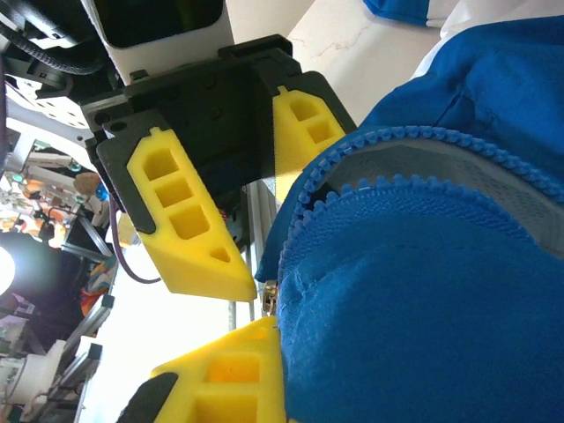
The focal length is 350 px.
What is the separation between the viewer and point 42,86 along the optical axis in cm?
22.4

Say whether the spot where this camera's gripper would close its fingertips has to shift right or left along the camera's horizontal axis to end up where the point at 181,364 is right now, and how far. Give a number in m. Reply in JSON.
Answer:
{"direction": "left", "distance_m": 0.021}

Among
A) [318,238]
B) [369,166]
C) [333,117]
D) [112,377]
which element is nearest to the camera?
[318,238]

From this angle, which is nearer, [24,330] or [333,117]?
[333,117]

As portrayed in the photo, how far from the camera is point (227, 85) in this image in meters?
0.148

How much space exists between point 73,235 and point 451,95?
403.1 cm

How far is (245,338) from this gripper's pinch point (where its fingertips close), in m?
0.019

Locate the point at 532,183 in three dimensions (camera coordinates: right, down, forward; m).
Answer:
(0.064, -0.007, 0.087)

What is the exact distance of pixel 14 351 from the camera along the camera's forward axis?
8.395 ft

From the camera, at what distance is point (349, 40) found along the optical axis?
0.396 metres

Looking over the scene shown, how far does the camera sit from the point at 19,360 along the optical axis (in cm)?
86.8

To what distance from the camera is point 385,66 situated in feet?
1.057

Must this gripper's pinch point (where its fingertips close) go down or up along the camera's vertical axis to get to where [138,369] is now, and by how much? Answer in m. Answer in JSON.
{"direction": "down", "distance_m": 0.198}

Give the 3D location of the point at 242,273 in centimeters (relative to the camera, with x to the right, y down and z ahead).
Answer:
(-1.2, 1.9, 10.7)

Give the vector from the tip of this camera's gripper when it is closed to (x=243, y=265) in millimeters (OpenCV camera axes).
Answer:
(-13, -17, 15)

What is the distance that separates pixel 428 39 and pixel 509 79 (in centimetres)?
15.6

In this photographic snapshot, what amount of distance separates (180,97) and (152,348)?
45.1 cm

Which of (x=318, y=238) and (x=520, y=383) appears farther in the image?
(x=318, y=238)

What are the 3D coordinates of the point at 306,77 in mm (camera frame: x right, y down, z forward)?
(11, -56, 145)

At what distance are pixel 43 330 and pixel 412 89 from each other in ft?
11.046

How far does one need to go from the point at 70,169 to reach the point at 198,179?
52.74 inches

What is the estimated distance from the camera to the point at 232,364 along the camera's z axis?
2.83 inches

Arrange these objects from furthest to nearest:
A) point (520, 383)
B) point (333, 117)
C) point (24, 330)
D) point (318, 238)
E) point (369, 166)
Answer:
point (24, 330)
point (333, 117)
point (369, 166)
point (318, 238)
point (520, 383)

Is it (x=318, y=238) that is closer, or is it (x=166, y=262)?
(x=318, y=238)

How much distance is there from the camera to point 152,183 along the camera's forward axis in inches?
4.49

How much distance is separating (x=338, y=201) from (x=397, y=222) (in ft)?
0.041

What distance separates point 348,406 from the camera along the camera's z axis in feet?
0.151
